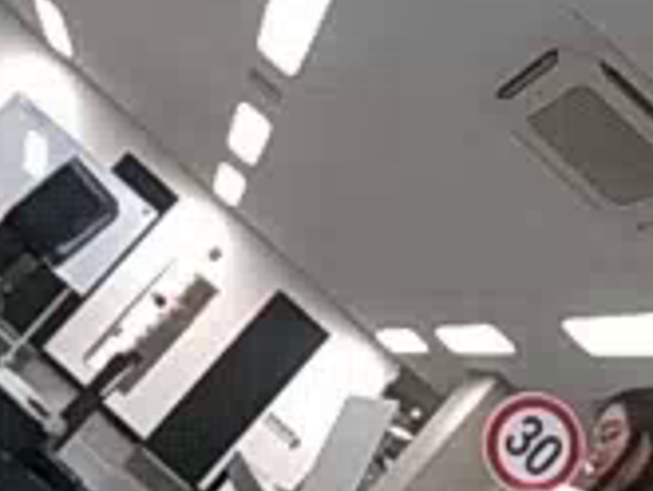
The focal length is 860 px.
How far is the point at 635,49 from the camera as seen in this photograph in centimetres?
285.9

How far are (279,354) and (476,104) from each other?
3373mm

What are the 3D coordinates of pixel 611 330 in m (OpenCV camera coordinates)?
(1.500, 0.464, 4.724)

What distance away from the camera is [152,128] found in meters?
6.791

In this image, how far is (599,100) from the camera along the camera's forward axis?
319.4cm

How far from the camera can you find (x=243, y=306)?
21.984 feet

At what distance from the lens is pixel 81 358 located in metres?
6.141

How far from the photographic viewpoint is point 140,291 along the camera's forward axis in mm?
6423

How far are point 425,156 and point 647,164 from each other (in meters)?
1.522

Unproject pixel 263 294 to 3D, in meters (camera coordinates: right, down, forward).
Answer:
(-0.517, 0.399, 6.778)

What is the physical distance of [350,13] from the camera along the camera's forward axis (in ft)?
13.163

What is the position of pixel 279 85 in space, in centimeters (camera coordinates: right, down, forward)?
(-29.7, -93.7, 516.5)

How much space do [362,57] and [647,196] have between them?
4.970ft

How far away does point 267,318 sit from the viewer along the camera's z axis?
676.2 cm

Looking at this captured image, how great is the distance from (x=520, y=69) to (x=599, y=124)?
364mm

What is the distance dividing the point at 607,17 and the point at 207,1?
2787 mm

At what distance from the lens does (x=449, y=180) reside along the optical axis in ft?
15.463
